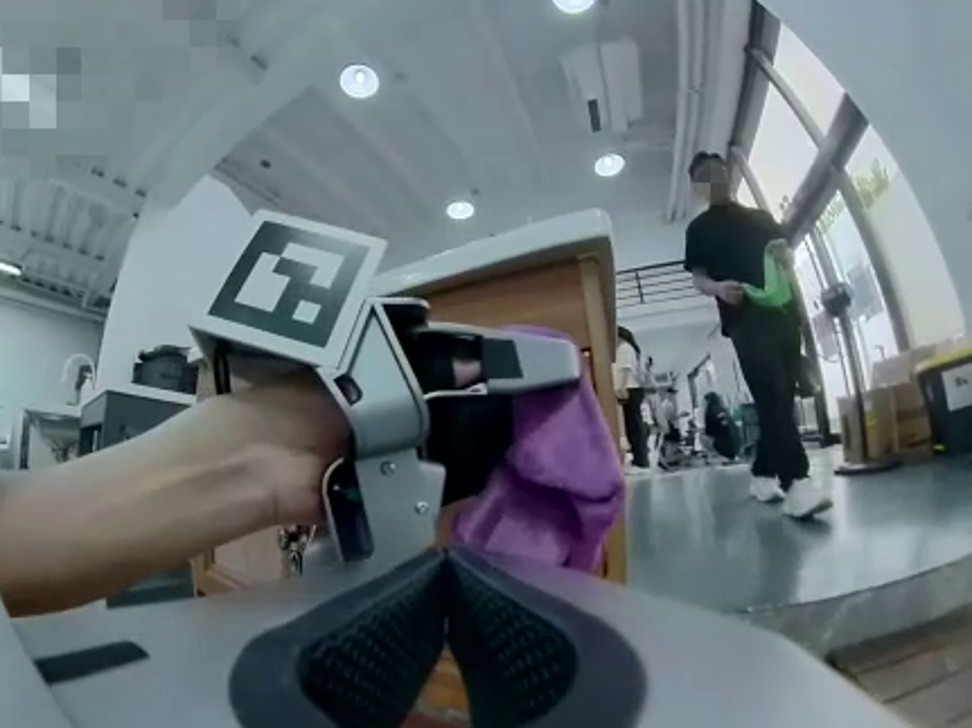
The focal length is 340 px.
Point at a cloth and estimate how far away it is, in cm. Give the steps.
Location: (553, 503)
Opposite edges: (506, 455), (622, 504)
Span in the image = √((622 − 506)² + (504 − 455)²) = 126 px
True span ≈ 7.0 cm
Distance = focal length × true span ÷ span in the image = 340 × 7.0 ÷ 126 = 18.9 cm
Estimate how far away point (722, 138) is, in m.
3.59
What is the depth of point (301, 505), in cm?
13.6
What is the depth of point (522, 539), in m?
0.18
